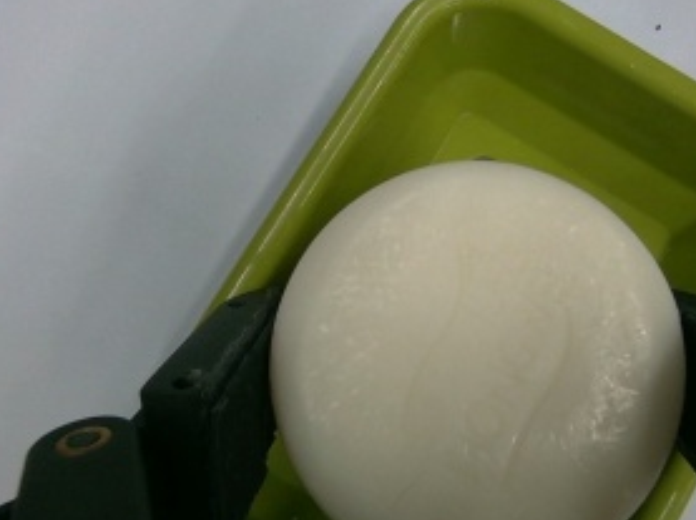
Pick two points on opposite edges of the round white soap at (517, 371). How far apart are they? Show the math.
Real span: about 6.0 cm
Edges: (272, 371), (682, 371)
Apparent span = 682 - 272 = 410 px
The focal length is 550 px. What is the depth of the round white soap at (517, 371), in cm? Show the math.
Distance = focal length * real span / apparent span = 550 * 6.0 / 410 = 8.0 cm
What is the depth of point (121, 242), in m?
0.137
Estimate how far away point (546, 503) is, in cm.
7.4
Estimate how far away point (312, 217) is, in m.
0.109
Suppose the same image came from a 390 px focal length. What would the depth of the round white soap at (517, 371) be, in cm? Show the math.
Distance = focal length * real span / apparent span = 390 * 6.0 / 410 = 5.7 cm
